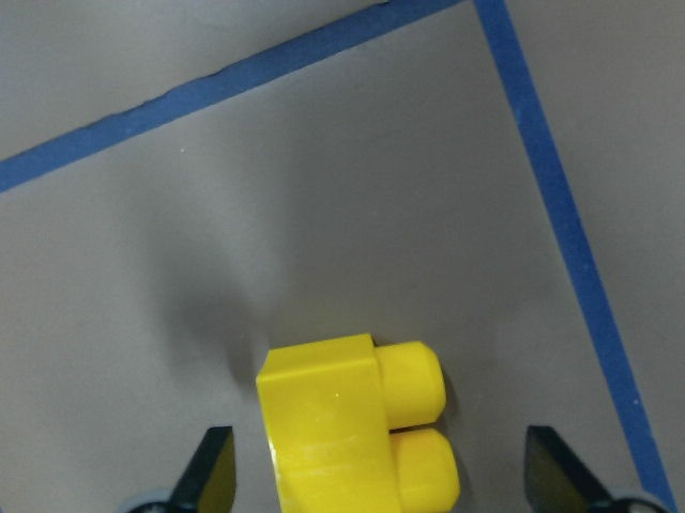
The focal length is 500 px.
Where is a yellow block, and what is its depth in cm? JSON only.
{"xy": [334, 395], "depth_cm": 15.1}
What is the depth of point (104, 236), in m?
0.176
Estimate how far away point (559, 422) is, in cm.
18.4
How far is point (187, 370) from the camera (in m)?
0.182
